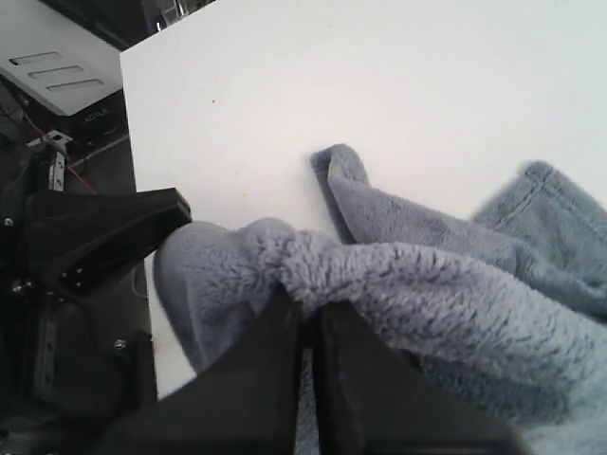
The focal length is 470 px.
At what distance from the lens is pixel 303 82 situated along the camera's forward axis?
1.804 feet

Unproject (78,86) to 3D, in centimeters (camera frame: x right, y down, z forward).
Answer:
(-85.3, -46.3, 179.6)

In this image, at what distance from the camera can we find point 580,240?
352mm

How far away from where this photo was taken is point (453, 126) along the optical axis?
449 millimetres

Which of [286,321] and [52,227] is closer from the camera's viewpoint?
[286,321]

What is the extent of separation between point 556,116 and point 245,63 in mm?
367

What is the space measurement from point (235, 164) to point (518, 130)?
28.7cm

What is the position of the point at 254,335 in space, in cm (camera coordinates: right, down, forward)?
(-0.9, 2.4, 8.8)

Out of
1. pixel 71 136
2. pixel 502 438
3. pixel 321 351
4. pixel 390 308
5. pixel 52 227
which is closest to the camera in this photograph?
pixel 502 438

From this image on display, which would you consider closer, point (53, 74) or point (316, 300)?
point (316, 300)

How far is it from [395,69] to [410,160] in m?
0.12

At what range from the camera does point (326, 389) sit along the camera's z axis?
7.7cm

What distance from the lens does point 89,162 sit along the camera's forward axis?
2081mm

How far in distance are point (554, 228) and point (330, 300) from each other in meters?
0.32

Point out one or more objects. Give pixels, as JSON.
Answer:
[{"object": "towel", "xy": [427, 285]}]

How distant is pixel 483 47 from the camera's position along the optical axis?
1.584ft

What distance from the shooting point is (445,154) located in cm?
43.7

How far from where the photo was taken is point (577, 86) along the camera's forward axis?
42.5 centimetres
